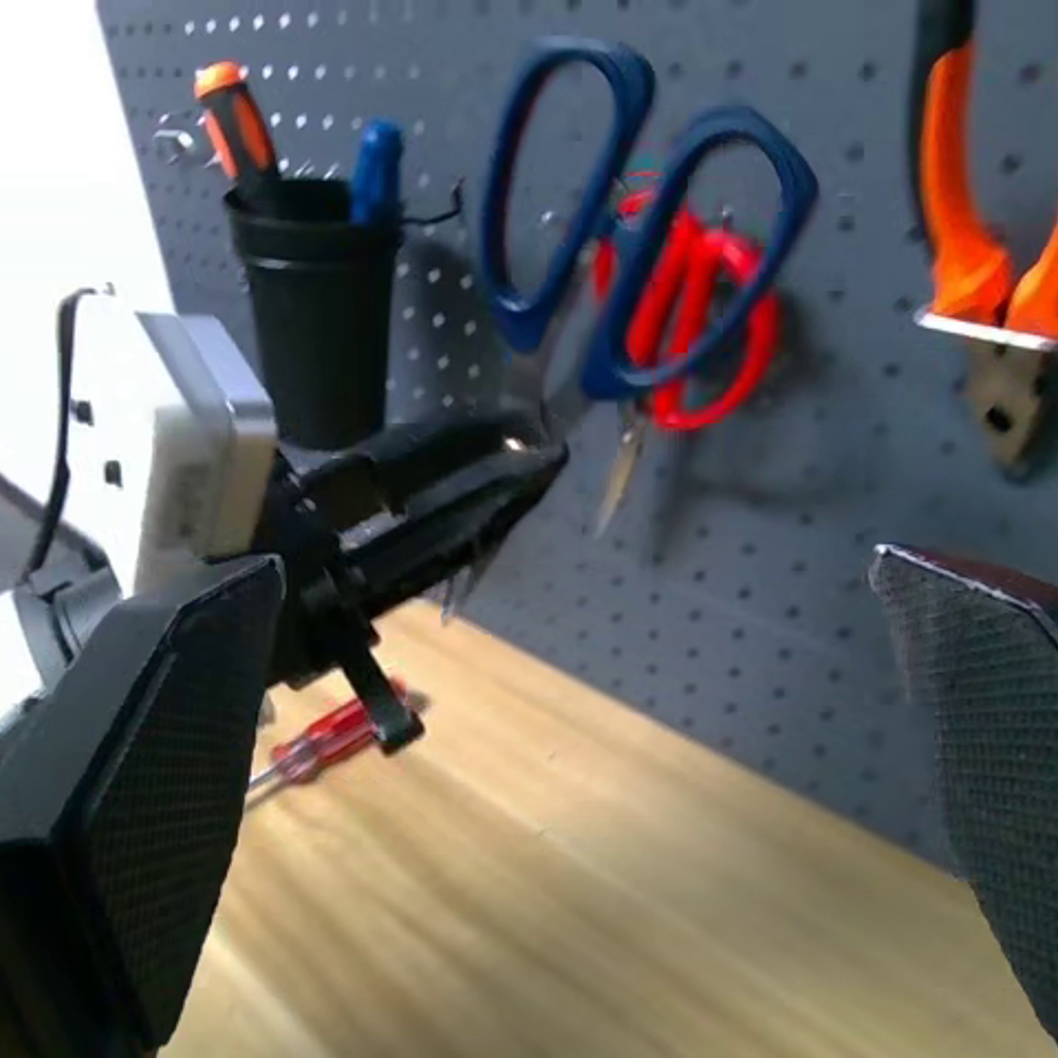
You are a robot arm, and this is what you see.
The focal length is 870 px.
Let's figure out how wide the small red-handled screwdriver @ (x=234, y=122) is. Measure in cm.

Approximately 2.5 centimeters

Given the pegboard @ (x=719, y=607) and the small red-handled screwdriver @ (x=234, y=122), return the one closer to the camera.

The small red-handled screwdriver

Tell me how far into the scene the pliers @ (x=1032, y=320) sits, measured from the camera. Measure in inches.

Approximately 10.0 inches

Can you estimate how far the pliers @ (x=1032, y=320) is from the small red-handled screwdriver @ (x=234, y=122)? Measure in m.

Approximately 0.327 meters

